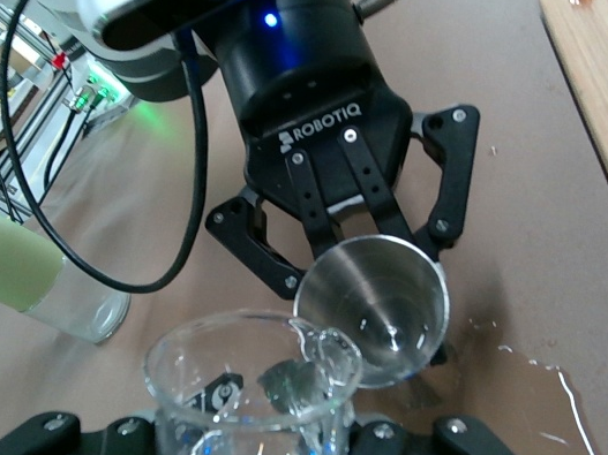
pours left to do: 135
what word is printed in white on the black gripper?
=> robotiq
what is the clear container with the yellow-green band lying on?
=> the brown tabletop
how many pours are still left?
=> there are 135 pours left.
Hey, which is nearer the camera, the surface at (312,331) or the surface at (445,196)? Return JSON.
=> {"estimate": "surface at (312,331)"}
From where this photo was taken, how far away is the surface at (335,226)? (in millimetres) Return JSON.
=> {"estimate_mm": 202}
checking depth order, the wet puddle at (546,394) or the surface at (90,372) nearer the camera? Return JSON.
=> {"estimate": "wet puddle at (546,394)"}
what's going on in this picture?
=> a black robot gripper is holding a shiny metal cup next to a clear glass container, with some liquid spilled on the table.
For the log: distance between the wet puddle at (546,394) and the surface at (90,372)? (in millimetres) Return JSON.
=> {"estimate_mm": 411}
